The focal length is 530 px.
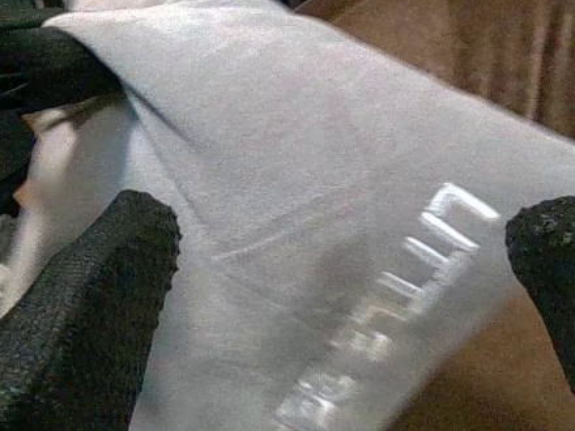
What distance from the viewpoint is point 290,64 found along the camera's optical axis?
21.5cm

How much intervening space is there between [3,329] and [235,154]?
0.145 meters

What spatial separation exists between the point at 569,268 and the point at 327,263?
0.416ft

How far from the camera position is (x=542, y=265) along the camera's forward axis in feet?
0.303

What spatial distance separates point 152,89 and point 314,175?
0.236 ft

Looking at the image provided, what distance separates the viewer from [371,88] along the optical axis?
0.217m

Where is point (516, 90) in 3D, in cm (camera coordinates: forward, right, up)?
(62.9, 28.0, 15.2)

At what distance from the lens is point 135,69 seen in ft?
0.683

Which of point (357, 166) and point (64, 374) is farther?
point (357, 166)

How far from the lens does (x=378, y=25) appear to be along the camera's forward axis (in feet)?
1.979

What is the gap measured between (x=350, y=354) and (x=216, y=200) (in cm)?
8.4

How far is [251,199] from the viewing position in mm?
205

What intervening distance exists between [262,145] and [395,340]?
3.72 inches

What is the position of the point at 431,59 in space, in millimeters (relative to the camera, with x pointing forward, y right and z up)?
(620, 173, 187)

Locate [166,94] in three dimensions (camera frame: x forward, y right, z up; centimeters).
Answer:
(20.5, -4.7, 4.7)

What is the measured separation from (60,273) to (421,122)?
170 millimetres

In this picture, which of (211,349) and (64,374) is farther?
(211,349)

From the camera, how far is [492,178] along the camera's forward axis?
0.207m

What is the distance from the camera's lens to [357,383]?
223mm

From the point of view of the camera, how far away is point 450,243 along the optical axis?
205 millimetres

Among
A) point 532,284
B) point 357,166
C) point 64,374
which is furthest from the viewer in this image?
point 357,166

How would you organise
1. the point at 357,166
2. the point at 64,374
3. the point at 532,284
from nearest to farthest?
the point at 64,374 < the point at 532,284 < the point at 357,166

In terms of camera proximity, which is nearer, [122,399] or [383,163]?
[122,399]
